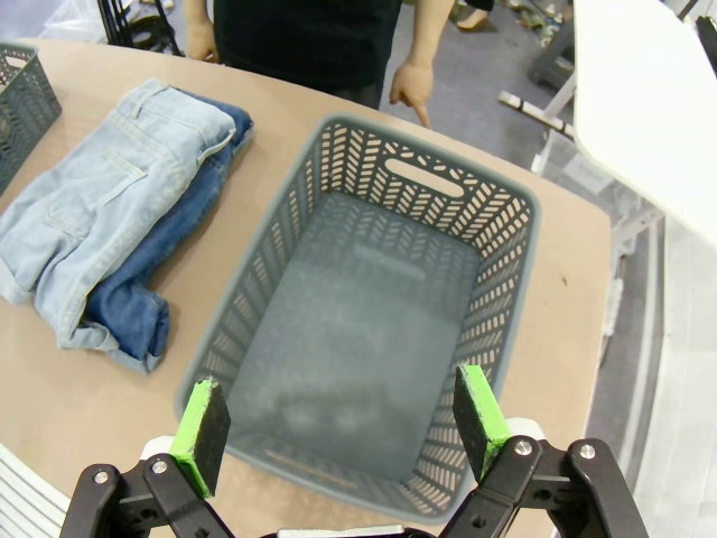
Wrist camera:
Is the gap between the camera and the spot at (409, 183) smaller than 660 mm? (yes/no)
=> yes
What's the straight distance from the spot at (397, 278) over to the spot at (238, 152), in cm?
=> approximately 25.0 cm
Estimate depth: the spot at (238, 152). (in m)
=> approximately 0.477 m
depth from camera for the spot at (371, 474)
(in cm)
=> approximately 37.2 cm
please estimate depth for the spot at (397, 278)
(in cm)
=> approximately 44.2 cm
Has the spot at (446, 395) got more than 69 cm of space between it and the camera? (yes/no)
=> no
